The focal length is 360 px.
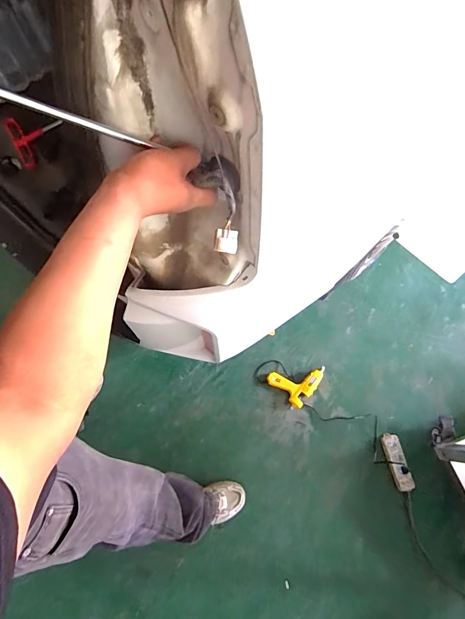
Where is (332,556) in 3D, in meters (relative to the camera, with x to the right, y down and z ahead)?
(0.311, 0.774, 1.122)

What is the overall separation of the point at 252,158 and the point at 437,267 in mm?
710

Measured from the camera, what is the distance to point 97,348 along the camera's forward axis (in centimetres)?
35.0

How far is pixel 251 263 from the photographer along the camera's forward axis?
1.853 feet

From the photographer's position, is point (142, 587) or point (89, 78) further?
point (142, 587)

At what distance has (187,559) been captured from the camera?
3.878ft

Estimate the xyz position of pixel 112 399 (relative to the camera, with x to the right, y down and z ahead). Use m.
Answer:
(-0.436, 0.327, 1.303)

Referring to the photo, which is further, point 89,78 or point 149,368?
point 149,368

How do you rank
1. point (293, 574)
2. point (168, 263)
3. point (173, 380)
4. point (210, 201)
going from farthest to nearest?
1. point (173, 380)
2. point (293, 574)
3. point (168, 263)
4. point (210, 201)

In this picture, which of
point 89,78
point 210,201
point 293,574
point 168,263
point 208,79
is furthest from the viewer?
point 293,574

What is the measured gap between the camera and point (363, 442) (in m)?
1.285

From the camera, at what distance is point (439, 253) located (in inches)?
34.98

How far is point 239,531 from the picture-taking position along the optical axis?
1210 mm

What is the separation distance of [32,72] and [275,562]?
165.1cm

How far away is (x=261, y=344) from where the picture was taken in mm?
1399

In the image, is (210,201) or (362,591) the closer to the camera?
(210,201)

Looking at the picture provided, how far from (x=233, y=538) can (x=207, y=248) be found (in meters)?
1.056

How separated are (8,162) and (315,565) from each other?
60.19 inches

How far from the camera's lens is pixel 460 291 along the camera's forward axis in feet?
4.873

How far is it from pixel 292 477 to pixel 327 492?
0.122 metres

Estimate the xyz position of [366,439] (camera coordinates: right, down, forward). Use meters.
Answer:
(0.479, 0.466, 1.290)

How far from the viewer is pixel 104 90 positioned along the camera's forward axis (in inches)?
14.90

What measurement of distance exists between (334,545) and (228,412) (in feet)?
1.737
